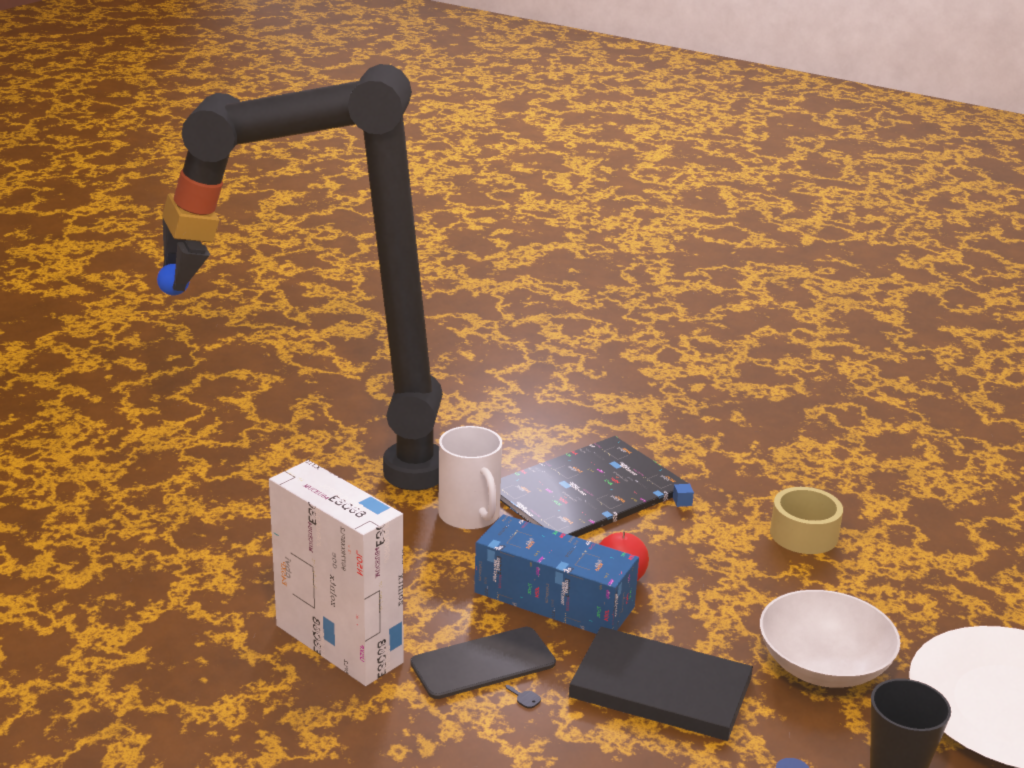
| the book seen at (588, 487) depth estimate (feet) | 6.8 |
| z offset the surface at (802, 551) from the surface at (327, 588) (feet) | 0.9 |
| distance from camera to the surface at (174, 514) (feet) | 6.5 |
| distance between the cube seen at (683, 495) and the bowl seen at (829, 637) (feet) | 1.1 |
| farther from camera (the surface at (219, 241) vs the cube seen at (683, 495)) | surface at (219, 241) |
| distant one of the surface at (197, 343), the surface at (985, 731) | surface at (197, 343) |
| camera-to-bowl seen at (829, 637) distance (feet) | 5.9 |
| straight-line distance the surface at (174, 514) to the book seen at (588, 487) (feet) | 1.9 |
